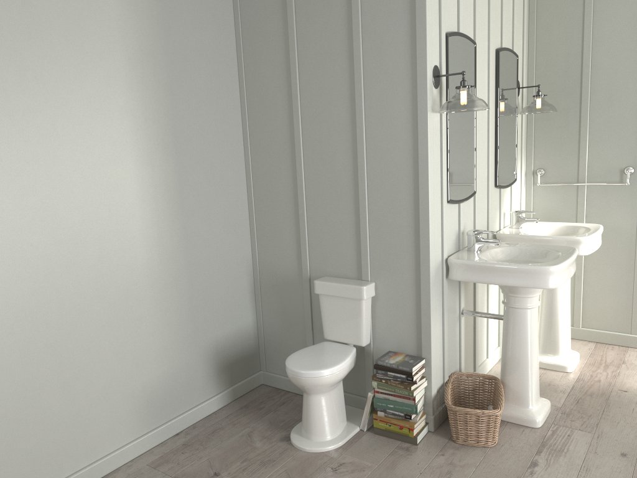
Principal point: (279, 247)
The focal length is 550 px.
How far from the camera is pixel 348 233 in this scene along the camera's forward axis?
300 centimetres

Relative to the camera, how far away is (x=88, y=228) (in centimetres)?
255

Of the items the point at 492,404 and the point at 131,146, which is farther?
the point at 492,404

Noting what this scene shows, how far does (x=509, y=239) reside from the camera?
3.43 metres

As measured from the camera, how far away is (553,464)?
2.55 meters

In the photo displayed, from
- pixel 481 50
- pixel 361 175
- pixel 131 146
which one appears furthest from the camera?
pixel 481 50

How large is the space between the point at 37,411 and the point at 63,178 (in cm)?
103

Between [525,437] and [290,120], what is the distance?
2081 mm

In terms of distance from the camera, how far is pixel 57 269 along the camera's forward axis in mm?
2437

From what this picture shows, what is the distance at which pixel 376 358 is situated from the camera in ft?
9.97

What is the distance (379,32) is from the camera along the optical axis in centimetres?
268

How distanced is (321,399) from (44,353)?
1346mm

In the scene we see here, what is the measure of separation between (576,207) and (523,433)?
183cm

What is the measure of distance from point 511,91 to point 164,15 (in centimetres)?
223

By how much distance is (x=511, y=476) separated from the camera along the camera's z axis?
97.6 inches

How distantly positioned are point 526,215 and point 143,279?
2.86m

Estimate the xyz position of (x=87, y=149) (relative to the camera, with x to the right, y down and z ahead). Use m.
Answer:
(-0.88, -0.45, 2.52)

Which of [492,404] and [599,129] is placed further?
[599,129]

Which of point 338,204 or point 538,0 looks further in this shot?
point 538,0

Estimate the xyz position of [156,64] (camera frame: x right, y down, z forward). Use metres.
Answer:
(-0.63, -0.93, 2.79)

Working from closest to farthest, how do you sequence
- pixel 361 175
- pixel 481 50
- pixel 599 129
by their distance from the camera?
pixel 361 175, pixel 481 50, pixel 599 129

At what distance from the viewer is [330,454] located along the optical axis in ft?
9.01

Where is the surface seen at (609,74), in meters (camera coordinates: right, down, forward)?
(2.17, -1.14, 3.61)
